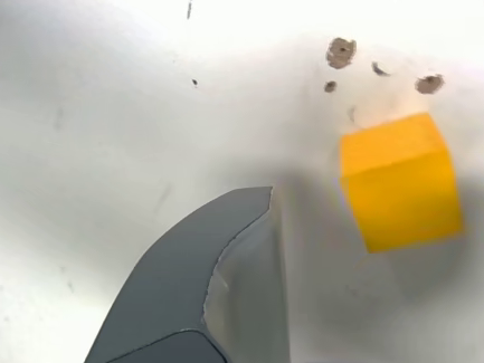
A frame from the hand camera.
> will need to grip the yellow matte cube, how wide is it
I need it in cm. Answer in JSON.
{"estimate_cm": 4.0}
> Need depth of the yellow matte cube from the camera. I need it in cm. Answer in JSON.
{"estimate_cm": 16.5}
